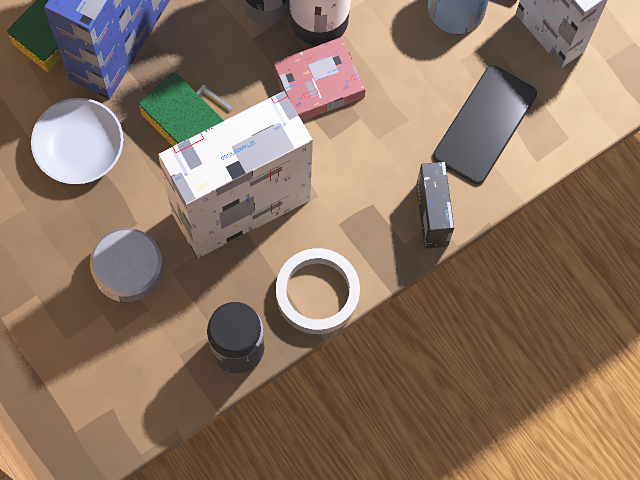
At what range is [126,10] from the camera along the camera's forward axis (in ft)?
6.018

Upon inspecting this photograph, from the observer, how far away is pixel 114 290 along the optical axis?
1834 mm

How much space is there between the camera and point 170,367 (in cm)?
184.4

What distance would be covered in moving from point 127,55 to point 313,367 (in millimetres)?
775

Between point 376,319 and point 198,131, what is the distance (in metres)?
0.746

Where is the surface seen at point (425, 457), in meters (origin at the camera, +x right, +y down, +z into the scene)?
(0.169, 0.347, 2.484)

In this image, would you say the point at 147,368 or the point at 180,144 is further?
the point at 147,368

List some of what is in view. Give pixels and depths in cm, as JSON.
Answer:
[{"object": "can", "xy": [126, 265], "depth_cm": 184.3}, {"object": "hex key", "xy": [214, 97], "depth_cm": 193.8}]

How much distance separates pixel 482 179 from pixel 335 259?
8.34 inches

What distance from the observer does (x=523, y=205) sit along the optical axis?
1913 millimetres

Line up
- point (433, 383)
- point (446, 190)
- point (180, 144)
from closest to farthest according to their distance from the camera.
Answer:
1. point (180, 144)
2. point (446, 190)
3. point (433, 383)

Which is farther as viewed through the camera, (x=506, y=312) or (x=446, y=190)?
(x=506, y=312)

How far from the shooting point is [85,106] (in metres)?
1.919

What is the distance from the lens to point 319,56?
1934mm

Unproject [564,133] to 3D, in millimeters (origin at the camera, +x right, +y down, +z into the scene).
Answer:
(305, -133, 1940)

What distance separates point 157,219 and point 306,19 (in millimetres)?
305

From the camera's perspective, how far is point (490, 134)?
6.328 feet

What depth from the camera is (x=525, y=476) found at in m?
2.478
